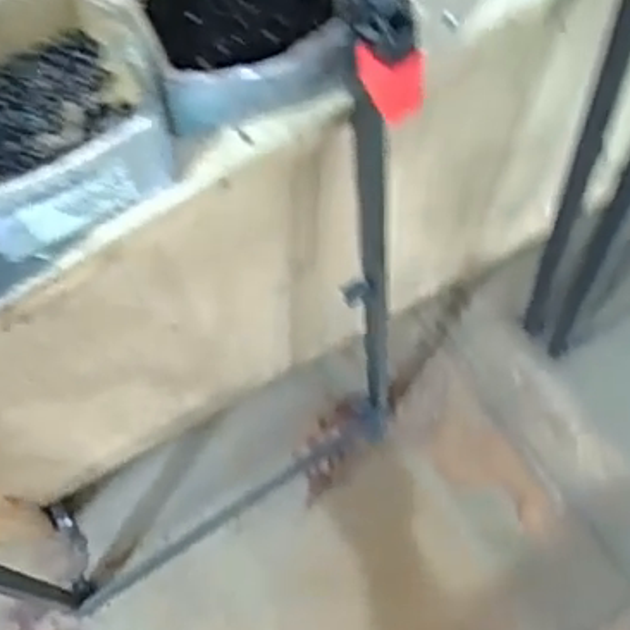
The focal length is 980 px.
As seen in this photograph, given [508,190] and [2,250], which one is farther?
[508,190]

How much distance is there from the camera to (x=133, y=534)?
1.373 metres

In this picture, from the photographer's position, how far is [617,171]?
3.448ft

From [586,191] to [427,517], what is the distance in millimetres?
551

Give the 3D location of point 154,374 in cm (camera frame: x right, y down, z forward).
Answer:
(-17.8, 6.6, 108.4)

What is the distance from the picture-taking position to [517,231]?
4.772 ft

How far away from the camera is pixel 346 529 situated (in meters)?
1.416

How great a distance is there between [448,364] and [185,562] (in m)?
0.481

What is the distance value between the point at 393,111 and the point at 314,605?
0.900 meters

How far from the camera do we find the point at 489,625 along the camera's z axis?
1359 millimetres

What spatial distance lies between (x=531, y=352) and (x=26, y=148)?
0.974m

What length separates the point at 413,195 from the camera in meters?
1.062

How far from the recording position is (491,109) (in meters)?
0.986

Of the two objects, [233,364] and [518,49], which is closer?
[518,49]

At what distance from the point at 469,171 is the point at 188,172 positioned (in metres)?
0.514

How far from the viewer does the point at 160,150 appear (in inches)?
25.56

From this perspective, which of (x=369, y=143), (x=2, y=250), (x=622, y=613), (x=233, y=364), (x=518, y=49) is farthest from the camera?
(x=622, y=613)

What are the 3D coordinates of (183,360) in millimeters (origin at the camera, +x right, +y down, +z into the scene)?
(-147, 51, 1095)

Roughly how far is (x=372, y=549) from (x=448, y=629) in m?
0.151

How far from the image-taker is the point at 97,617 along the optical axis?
134.4 centimetres

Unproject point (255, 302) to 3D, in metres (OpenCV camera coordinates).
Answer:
(-0.065, -0.014, 1.072)

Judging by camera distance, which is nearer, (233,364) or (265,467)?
(233,364)

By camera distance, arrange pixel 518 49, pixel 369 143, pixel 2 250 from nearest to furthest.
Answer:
pixel 2 250
pixel 369 143
pixel 518 49
